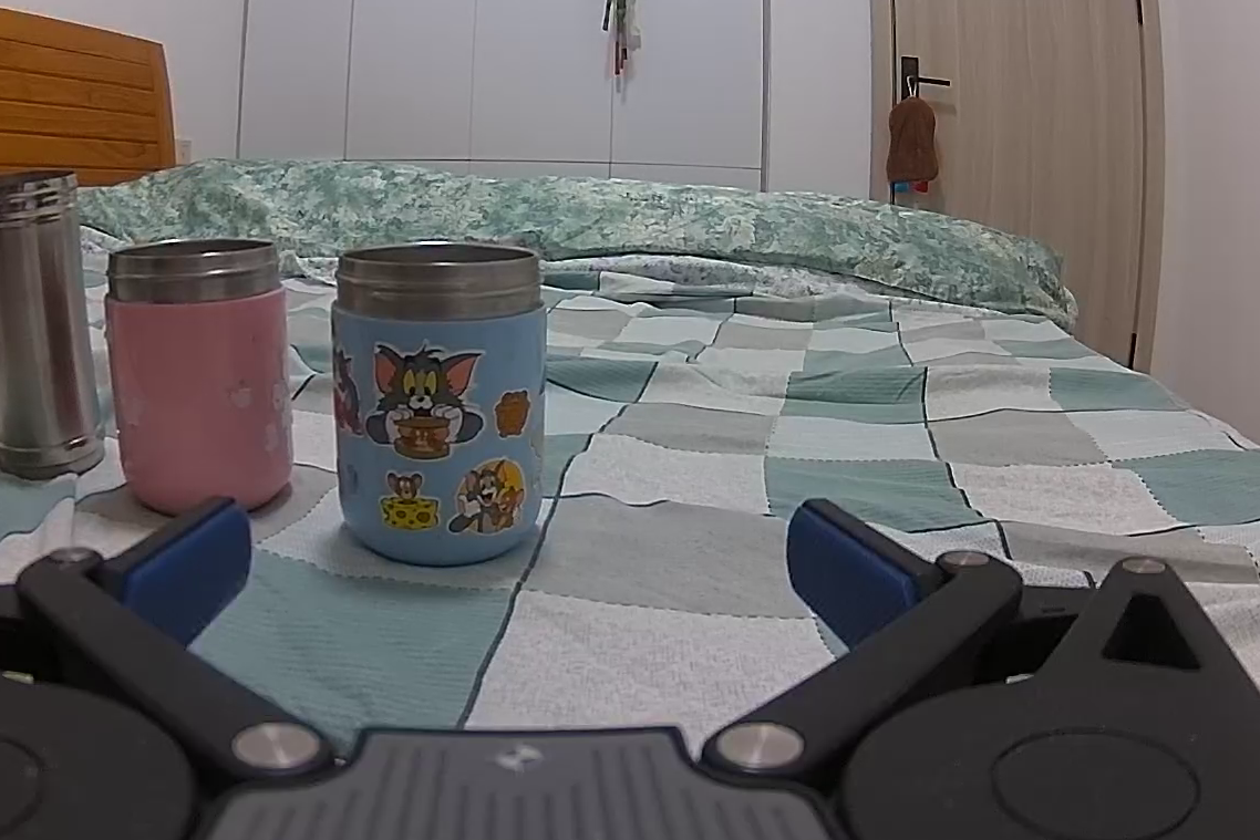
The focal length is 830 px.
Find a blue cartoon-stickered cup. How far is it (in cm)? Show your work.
Location: (441, 408)
Edge pixels: (333, 404), (541, 404)
Size in the image = 541 - 333 = 208 px
Physical size ~ 7.7 cm
Distance from the camera = focal length * physical size / size in the image = 830 * 7.7 / 208 = 30.7 cm
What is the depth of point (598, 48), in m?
2.37
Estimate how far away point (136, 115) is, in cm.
215.5
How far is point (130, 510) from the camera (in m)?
0.33
